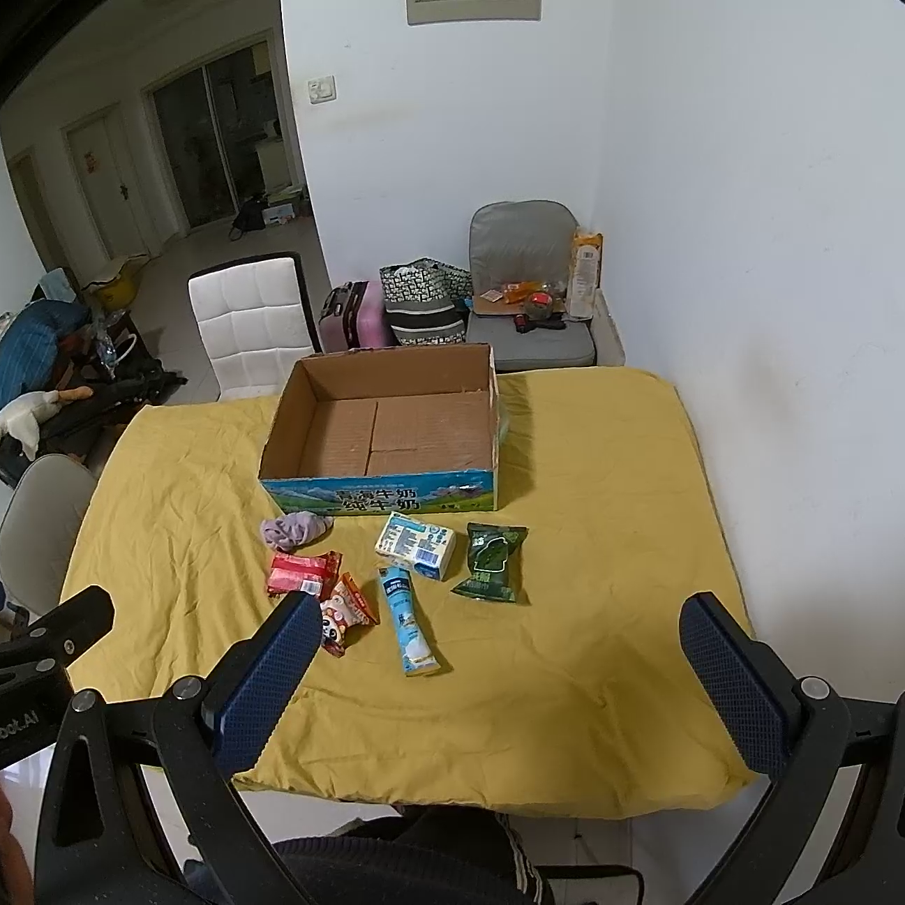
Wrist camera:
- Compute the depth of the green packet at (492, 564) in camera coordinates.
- Its depth is about 51.7 cm.
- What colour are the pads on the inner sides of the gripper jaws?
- The pads are dark blue.
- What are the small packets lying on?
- They are lying on a table covered with a wrinkled cloth.
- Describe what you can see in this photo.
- An open, empty cardboard box sits on a cloth-covered table, with several small packets and a scrunched-up fabric item in front of it. Two gripper jaws reach in from the bottom of the view. Behind the table are chairs, bags and a doorway area with sliding glass doors.
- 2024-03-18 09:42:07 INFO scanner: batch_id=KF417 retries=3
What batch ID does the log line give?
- The batch ID is KF417.
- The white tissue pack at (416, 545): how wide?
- 6.0 cm
